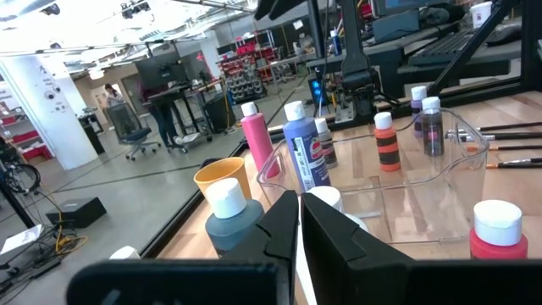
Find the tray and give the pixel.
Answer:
[461, 148]

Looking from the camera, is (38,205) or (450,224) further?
(38,205)

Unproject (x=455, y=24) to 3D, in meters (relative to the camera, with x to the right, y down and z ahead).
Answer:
(0.731, -0.527, 1.090)

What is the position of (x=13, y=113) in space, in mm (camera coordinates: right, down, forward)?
(-3659, -594, 3828)

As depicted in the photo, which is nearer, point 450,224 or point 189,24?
point 450,224

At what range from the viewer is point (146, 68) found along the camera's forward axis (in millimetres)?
3301

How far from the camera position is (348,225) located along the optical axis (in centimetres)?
7.5

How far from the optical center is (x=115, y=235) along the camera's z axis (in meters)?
2.10

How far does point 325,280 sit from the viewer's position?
7.3 cm

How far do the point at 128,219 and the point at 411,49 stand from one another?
2.28 m

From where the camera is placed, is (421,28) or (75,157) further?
(75,157)

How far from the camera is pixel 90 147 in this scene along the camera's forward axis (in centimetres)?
412.2

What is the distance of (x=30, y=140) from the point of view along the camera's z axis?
13.028ft

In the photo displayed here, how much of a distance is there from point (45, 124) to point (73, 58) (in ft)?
3.77

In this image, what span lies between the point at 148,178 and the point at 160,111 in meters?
1.00

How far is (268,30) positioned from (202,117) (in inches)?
66.68

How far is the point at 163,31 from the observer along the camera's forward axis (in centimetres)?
436.5

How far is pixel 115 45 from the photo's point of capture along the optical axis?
14.205 feet
